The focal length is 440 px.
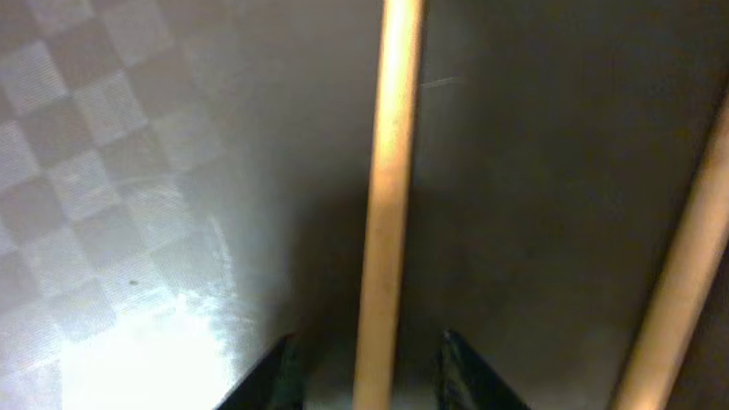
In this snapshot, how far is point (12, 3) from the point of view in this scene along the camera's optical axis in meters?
0.093

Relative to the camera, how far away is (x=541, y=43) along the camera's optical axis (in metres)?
0.100

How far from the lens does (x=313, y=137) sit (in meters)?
0.098

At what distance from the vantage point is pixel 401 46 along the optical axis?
93 mm

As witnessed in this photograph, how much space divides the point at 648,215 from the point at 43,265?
13.9 centimetres

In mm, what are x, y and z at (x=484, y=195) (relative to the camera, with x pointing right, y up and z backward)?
(28, 2, -101)

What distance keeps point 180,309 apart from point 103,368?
22mm

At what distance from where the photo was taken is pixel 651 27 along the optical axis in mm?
101

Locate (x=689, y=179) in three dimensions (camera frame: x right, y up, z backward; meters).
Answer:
(0.076, 0.006, -0.103)

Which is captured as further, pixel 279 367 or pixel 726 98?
pixel 726 98

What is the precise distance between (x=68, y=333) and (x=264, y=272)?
0.151 ft

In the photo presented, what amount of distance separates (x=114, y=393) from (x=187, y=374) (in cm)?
1.7

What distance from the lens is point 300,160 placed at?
0.098m

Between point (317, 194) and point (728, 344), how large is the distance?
104 millimetres

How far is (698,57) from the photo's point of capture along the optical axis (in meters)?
0.102

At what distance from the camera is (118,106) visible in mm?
96

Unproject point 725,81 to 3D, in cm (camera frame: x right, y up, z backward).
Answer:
(8.4, 2.9, -10.2)

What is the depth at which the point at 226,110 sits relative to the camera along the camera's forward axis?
0.097 m

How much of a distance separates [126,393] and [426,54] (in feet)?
0.336
